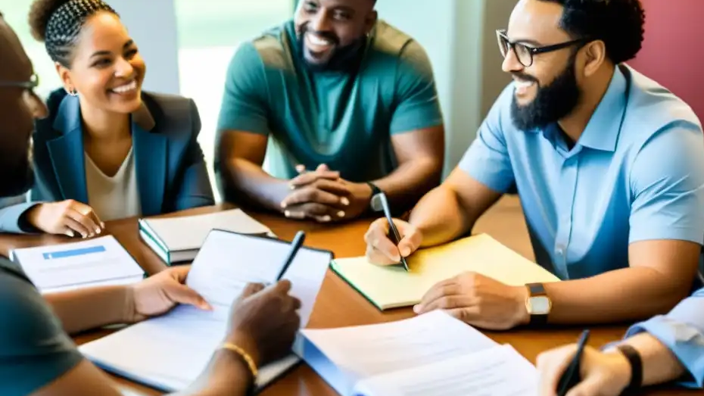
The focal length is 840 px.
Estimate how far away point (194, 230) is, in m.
1.847
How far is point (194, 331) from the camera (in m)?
1.318
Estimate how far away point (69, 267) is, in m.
1.647
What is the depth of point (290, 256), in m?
1.286
